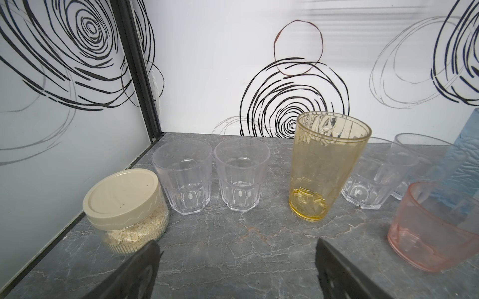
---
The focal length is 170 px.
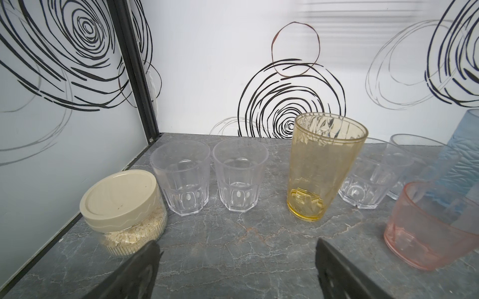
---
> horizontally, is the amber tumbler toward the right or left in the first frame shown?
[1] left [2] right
[2] right
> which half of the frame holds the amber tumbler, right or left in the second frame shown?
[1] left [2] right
[2] right
